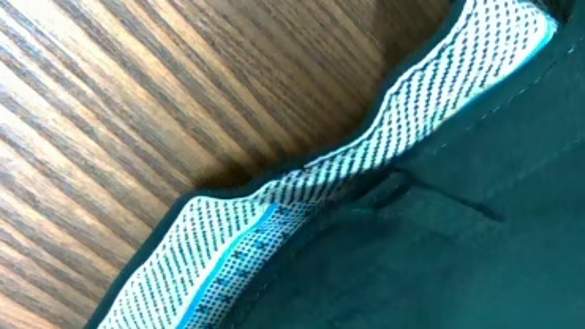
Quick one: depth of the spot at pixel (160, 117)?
The camera is 12.5 cm from the spot at pixel (160, 117).
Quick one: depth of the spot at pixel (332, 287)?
Roughly 15.2 cm from the viewpoint.
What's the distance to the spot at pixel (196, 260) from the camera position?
The depth is 14.0 cm.
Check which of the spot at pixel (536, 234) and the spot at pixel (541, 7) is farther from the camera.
The spot at pixel (536, 234), by depth.
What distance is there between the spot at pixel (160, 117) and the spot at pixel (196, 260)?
It comes to 4.0 cm.
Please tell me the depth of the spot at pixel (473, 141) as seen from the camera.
I'd say 14.2 cm.
